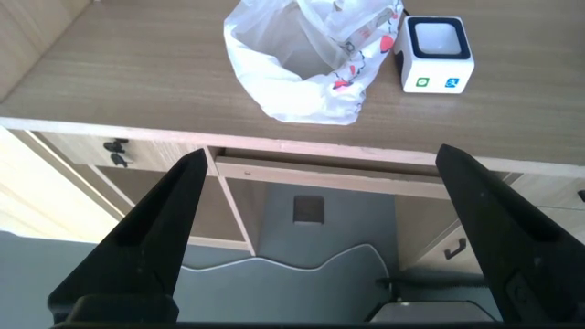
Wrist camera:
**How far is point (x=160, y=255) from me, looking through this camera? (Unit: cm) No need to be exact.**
9

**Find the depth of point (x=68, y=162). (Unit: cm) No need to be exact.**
61

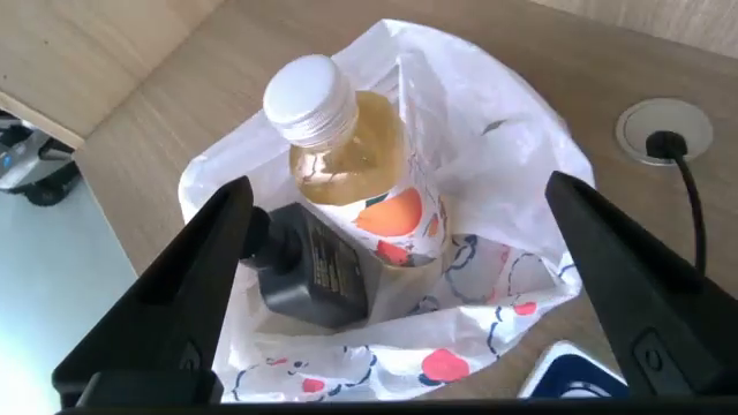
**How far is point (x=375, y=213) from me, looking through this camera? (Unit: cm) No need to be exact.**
21

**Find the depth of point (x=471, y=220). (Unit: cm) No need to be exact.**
28

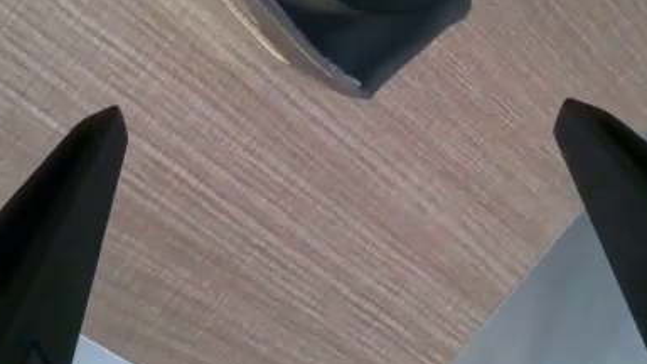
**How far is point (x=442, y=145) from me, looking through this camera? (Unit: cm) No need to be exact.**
22

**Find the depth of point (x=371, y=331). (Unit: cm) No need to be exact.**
24

